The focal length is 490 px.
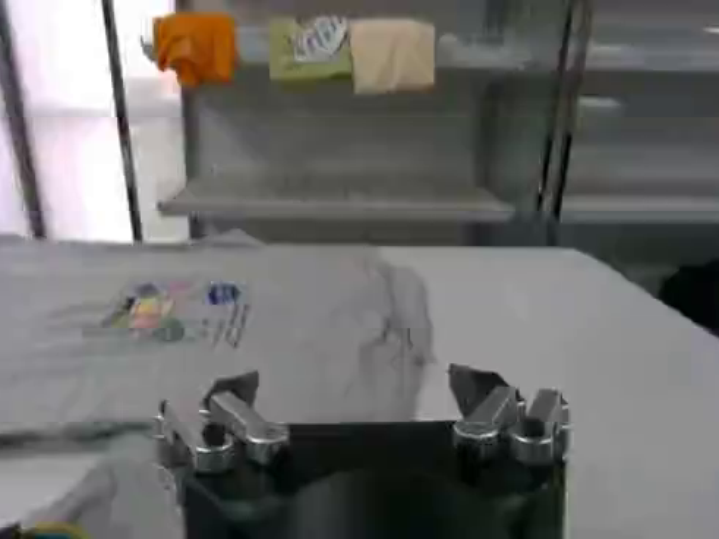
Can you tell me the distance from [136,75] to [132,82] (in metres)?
0.033

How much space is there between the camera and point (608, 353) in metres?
0.409

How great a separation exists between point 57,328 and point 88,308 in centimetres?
4.1

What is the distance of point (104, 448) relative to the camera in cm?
28.8

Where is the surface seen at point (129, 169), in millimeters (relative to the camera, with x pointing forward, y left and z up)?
(1156, 557, 242)

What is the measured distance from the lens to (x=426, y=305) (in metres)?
0.487

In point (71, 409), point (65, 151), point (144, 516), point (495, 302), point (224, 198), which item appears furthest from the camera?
point (65, 151)

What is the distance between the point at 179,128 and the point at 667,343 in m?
1.430

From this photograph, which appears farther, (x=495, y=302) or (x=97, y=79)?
(x=97, y=79)

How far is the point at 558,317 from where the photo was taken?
472 mm

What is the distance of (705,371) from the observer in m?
0.389

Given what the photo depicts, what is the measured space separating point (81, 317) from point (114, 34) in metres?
0.846

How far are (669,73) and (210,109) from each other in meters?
1.421

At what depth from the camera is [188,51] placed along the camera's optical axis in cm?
107.5

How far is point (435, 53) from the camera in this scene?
1139 mm

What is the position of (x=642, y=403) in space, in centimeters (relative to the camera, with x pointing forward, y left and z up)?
(34.7, -20.1, -9.5)

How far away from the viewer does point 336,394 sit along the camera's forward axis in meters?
0.346

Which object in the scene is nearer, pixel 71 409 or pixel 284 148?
pixel 71 409

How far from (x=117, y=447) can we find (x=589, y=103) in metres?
1.634

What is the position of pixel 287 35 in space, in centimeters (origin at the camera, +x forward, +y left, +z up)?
(108.2, 16.1, 52.0)

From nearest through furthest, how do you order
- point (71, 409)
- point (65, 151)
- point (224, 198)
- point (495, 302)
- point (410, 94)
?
point (71, 409), point (495, 302), point (224, 198), point (410, 94), point (65, 151)

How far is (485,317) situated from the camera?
0.467 meters

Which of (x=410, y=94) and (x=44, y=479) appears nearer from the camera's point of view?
(x=44, y=479)
